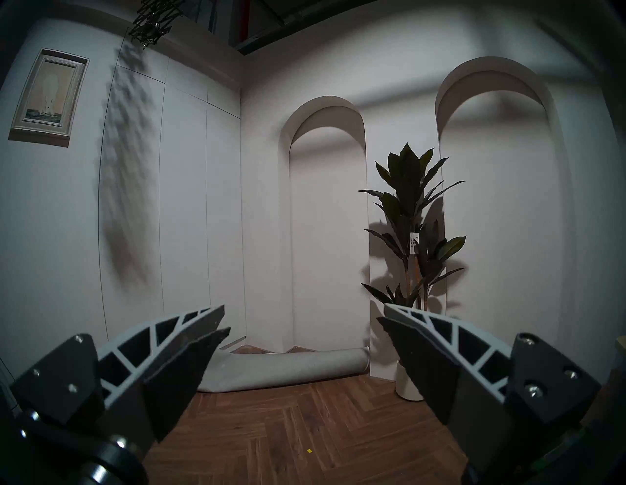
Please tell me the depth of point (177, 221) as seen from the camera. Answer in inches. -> 66.7 inches.
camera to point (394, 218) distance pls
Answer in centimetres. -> 138.2 centimetres.
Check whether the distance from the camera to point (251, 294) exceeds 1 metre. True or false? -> True.
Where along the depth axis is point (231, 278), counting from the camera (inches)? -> 84.7 inches.
